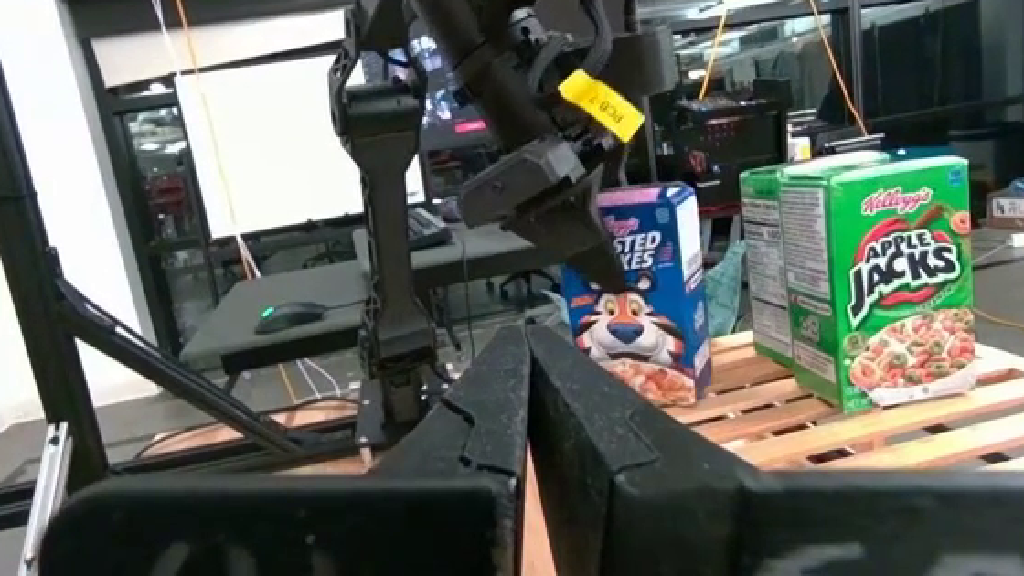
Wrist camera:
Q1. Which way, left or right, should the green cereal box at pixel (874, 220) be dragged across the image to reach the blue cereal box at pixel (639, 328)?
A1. left

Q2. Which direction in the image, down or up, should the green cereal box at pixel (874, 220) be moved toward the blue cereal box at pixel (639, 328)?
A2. down

